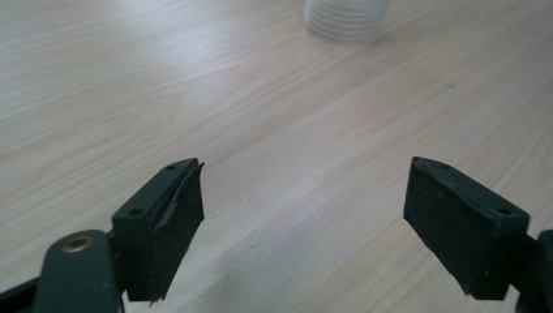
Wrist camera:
Is it point [317, 148] or point [18, 68] that's closer to the camera?
Answer:
point [317, 148]
Depth to point [398, 78], please. Give it in centimeters.
Answer:
21.4 centimeters
Estimate the camera's range to point [318, 251]. Give it in centimeters.
Answer:
13.8 centimeters
If I'm looking through this camera, how far away is point [333, 176] in centimeters?
Answer:
16.2 centimeters
